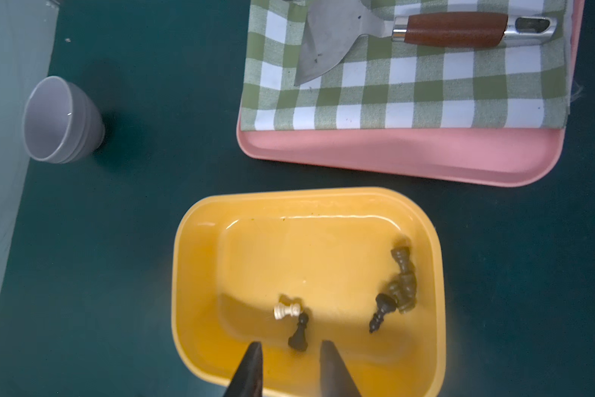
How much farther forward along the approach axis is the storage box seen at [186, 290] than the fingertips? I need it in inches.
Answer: 5.8 in
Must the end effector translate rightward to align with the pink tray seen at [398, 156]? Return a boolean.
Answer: true
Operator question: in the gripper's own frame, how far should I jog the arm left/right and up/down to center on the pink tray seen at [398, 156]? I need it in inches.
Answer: 4.5 in right, 0.9 in up
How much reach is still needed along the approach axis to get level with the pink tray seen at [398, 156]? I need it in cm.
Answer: 18.9 cm
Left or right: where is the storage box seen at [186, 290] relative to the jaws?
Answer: left
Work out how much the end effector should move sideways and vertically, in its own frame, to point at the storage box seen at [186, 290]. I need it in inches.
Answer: 4.1 in left, 4.0 in down
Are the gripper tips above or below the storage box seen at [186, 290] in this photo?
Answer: below
